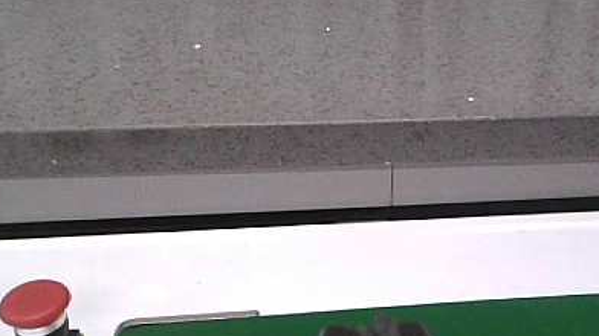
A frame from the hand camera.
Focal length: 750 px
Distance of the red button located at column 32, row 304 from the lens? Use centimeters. 42.6
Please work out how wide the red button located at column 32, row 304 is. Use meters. 0.036
